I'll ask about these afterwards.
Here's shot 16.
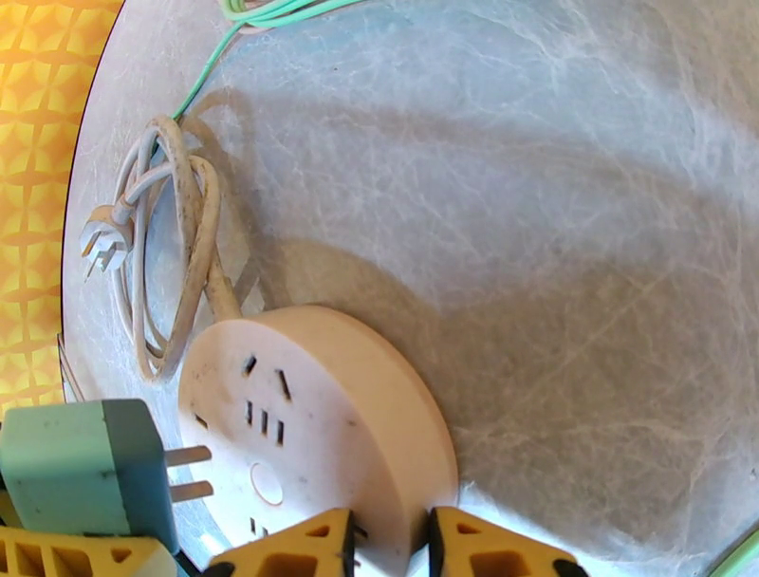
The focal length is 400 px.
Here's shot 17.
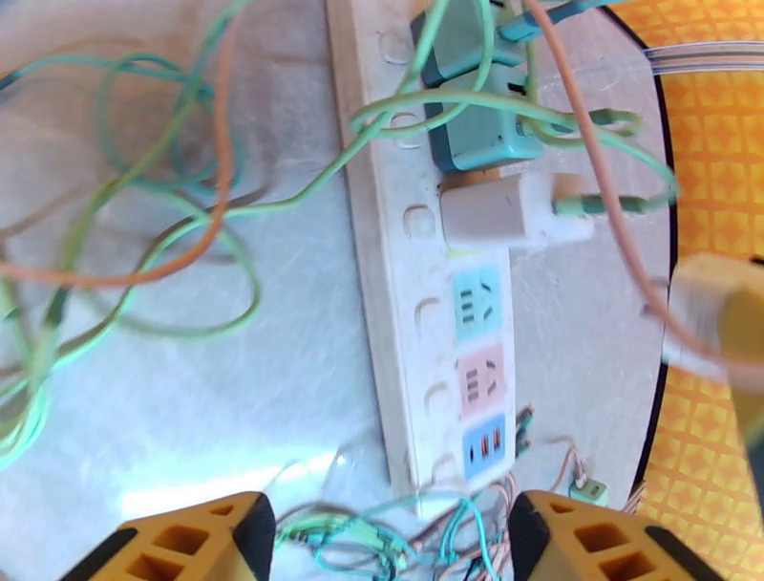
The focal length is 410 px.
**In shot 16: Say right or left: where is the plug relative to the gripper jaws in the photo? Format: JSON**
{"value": "left"}

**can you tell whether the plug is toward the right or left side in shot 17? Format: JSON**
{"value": "right"}

